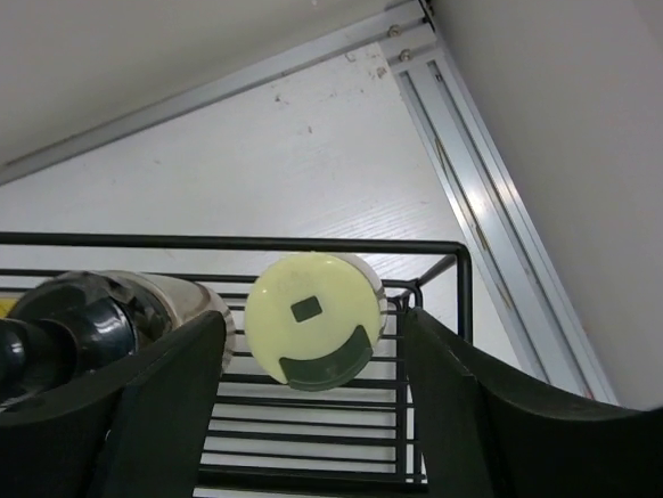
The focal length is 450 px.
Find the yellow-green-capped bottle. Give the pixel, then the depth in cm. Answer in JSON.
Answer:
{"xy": [313, 320], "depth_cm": 15.3}

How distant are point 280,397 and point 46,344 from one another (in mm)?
281

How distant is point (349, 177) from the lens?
0.421 meters

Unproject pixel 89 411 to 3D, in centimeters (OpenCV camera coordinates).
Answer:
(-3.8, 2.5, 6.9)

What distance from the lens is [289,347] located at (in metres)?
0.152

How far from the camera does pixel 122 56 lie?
39.2 centimetres

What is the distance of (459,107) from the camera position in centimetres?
45.0

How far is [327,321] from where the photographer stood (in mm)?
152

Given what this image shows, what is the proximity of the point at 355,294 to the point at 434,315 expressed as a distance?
263 millimetres

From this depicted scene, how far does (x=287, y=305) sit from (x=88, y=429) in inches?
3.53

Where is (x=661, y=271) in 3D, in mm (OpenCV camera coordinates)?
(226, 16, 305)

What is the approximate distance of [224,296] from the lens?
15.75 inches

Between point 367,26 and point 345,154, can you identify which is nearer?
point 345,154

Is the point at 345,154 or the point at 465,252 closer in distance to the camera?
the point at 465,252

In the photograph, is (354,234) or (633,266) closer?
(633,266)

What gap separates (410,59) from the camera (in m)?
0.459

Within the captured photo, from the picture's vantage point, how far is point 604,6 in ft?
0.911

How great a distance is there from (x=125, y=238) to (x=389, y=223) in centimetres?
27.6
